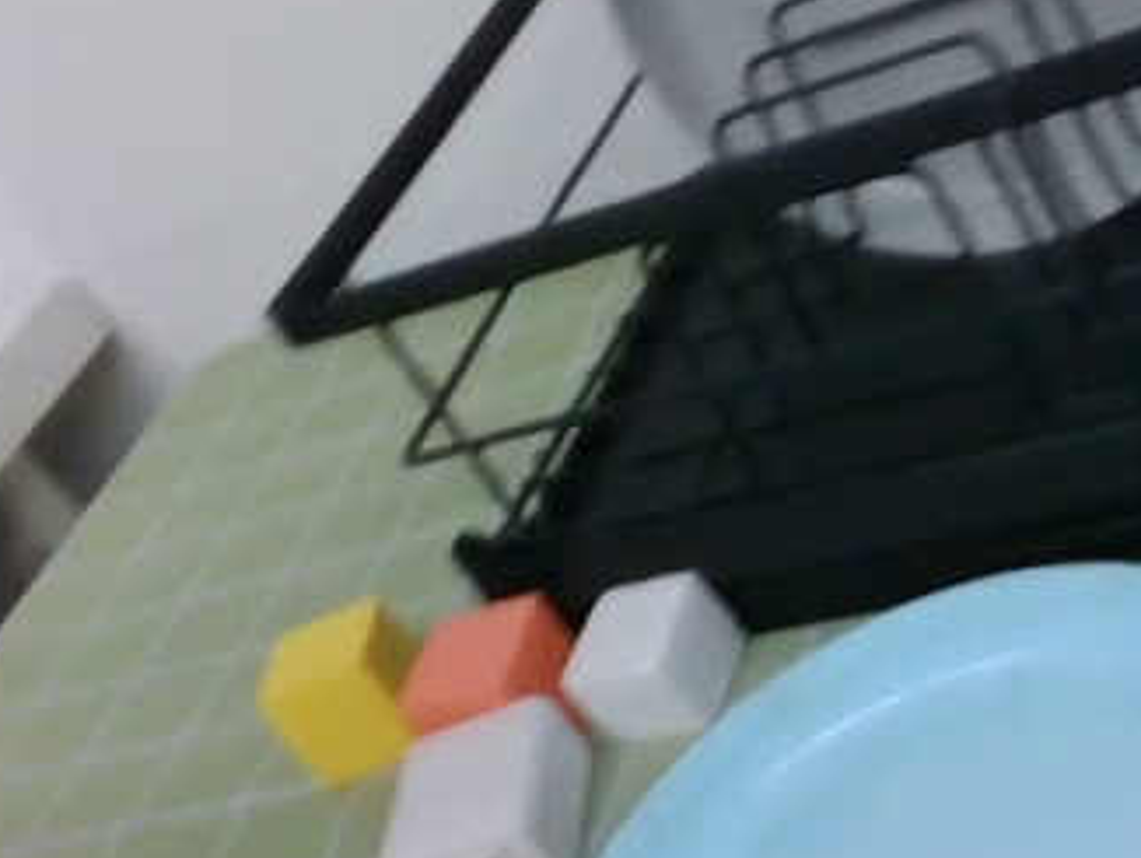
Is the orange block at column 488, row 656 too wide to grasp if the fingers open to 7 centimetres? Write 1 for yes and 0 for no.
0

which direction does the yellow cube at column 334, row 674 need to be dragged to reach the white block at column 659, row 639, right or left?
Right

In camera terms, the target is the yellow cube at column 334, row 674: what left/right, up/down and forward/back move should the orange block at column 488, row 656 make to get there? Roughly is fine.
Left by 5 centimetres, down by 1 centimetre, forward by 3 centimetres

